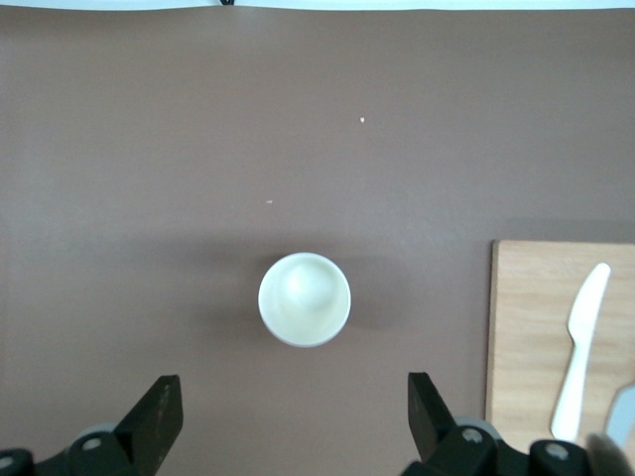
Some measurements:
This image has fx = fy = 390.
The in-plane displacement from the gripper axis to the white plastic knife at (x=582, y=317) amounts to 26.4 centimetres right and 3.8 centimetres down.
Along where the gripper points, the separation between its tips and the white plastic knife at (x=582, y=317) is 19.5 centimetres.
